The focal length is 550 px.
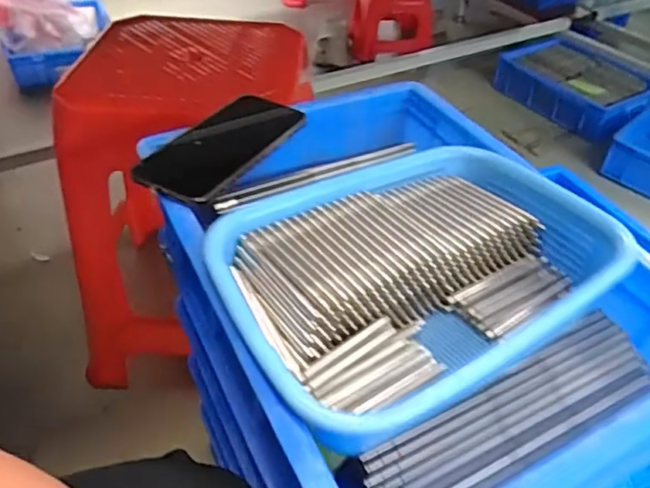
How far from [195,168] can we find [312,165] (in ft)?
0.925

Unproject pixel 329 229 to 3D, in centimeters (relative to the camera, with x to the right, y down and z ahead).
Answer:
(0.4, -1.1, 42.7)

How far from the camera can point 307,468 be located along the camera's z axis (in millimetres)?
280

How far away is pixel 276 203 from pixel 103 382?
0.585 metres

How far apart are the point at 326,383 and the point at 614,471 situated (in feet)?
0.764

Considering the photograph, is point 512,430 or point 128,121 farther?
point 128,121

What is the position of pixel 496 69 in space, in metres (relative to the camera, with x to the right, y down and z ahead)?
(0.562, -0.571, 1.773)

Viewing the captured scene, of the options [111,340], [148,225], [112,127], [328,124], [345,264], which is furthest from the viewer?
[148,225]

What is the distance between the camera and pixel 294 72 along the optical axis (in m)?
0.868

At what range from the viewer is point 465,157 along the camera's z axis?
498 mm

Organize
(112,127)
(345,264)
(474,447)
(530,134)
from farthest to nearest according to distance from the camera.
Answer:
(530,134), (112,127), (345,264), (474,447)

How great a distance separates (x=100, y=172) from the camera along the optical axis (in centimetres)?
65.8

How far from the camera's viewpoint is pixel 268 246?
1.322 ft

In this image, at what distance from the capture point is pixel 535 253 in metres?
0.470

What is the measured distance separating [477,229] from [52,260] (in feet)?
3.007

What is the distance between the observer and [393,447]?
0.352m

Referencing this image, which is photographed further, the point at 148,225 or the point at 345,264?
the point at 148,225

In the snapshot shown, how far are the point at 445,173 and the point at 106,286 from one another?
0.486 meters

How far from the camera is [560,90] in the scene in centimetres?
163.9

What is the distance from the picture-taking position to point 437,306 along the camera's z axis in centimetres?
43.9

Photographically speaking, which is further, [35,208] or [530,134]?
[530,134]

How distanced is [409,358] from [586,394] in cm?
12.9

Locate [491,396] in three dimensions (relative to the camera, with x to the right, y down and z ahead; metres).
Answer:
(0.116, 0.106, 0.379)
